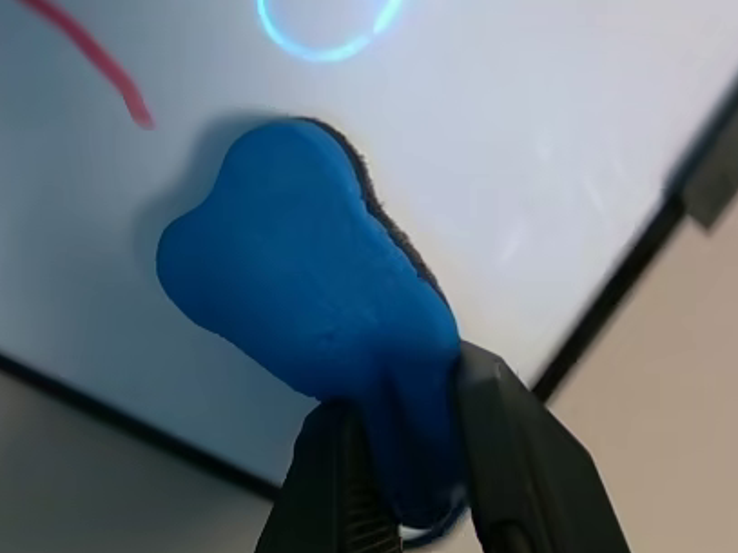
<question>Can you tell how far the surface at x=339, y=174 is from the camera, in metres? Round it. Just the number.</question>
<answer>0.12</answer>
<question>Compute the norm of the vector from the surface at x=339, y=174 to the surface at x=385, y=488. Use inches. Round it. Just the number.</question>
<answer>2</answer>
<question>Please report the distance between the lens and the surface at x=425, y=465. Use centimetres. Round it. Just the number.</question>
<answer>12</answer>
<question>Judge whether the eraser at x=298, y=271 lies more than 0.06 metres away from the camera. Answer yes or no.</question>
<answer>Yes.</answer>
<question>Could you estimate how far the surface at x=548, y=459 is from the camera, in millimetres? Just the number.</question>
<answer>93</answer>
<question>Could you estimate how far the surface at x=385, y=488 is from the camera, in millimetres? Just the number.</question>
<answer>122</answer>
